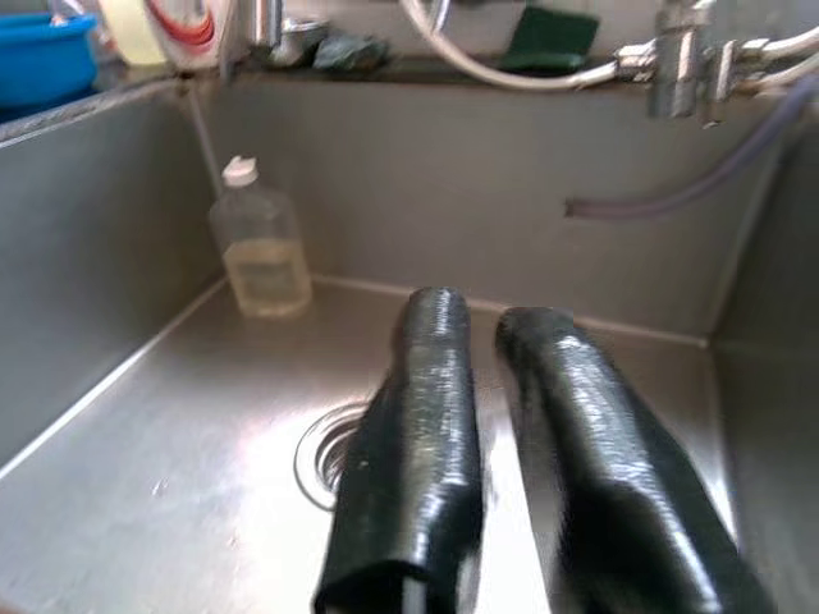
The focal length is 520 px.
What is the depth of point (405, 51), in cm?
44.2
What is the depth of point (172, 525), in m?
0.354
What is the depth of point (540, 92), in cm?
38.2
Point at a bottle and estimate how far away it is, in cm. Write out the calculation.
Pixel: (251, 218)
Endpoints: (234, 159), (283, 316)
Size in the image = √((283 − 234)² + (316 − 159)²) = 164 px
True size ≈ 15.8 cm
Depth = focal length × true size ÷ size in the image = 520 × 15.8 ÷ 164 = 50.1 cm
